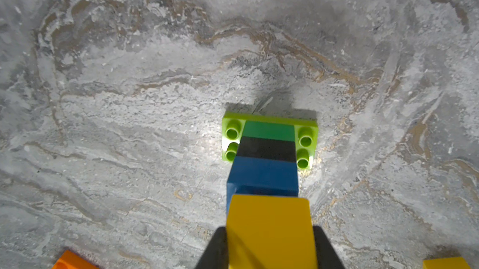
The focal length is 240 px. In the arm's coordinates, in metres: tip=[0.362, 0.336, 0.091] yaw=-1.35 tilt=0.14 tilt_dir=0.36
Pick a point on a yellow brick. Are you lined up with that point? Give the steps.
Yellow brick: pixel (268, 213)
Spot straight below the gripper: (272, 241)
Gap right in the image ~ -0.001 m
Gap up in the image ~ 0.015 m
Image right, in the arm's axes = (cos(yaw), sin(yaw)) = (cos(-1.35), sin(-1.35)) = (0.219, -0.976)
Image up, in the arm's axes = (-sin(yaw), cos(yaw)) = (0.976, 0.219)
Move = gap right * image right + gap up * image up = -0.001 * (0.219, -0.976) + 0.015 * (0.976, 0.219) = (0.014, 0.004) m
Goal = tip + move = (0.362, 0.336) + (0.014, 0.004) = (0.376, 0.340) m
Distance to move = sqrt(0.014**2 + 0.004**2) = 0.015 m
Lined up (within 0.02 m)? 0.015 < 0.02, so yes
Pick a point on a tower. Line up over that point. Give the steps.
Tower: pixel (261, 173)
Spot straight below the gripper: (272, 241)
Gap right in the image ~ -0.005 m
Gap up in the image ~ 0.013 m
Image right, in the arm's axes = (cos(yaw), sin(yaw)) = (cos(-1.35), sin(-1.35)) = (0.219, -0.976)
Image up, in the arm's axes = (-sin(yaw), cos(yaw)) = (0.976, 0.219)
Move = gap right * image right + gap up * image up = -0.005 * (0.219, -0.976) + 0.013 * (0.976, 0.219) = (0.012, 0.008) m
Goal = tip + move = (0.362, 0.336) + (0.012, 0.008) = (0.374, 0.344) m
Distance to move = sqrt(0.012**2 + 0.008**2) = 0.014 m
Lined up already (within 0.02 m)? 0.014 < 0.02, so yes
